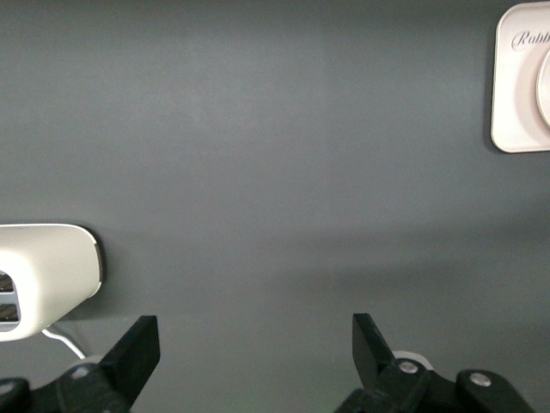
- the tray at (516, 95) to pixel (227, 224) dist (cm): 51.9
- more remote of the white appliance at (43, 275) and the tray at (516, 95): tray
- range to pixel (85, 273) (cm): 53.5
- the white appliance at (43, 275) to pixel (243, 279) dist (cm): 29.7
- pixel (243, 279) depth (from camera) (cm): 59.3
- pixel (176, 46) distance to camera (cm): 52.7
